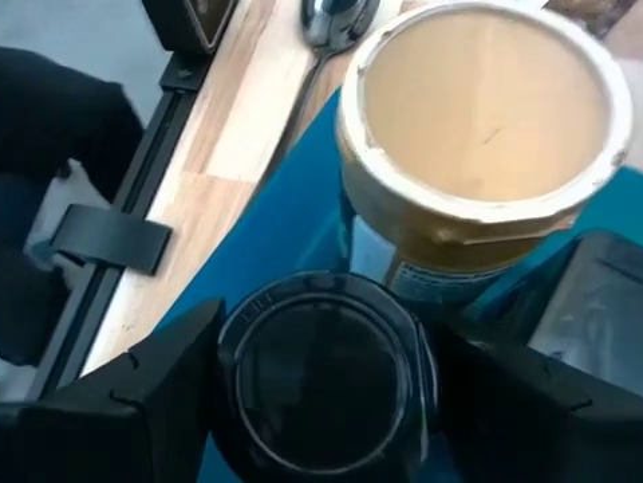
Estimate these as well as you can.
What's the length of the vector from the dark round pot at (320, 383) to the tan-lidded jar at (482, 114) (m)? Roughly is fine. approx. 0.06 m
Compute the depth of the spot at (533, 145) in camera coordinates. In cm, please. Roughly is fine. approx. 9 cm
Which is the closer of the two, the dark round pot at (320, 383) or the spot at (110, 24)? the dark round pot at (320, 383)
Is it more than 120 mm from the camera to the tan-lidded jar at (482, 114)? no
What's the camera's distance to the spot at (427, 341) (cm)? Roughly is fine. approx. 8 cm
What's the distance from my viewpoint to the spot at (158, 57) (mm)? approx. 1305 mm
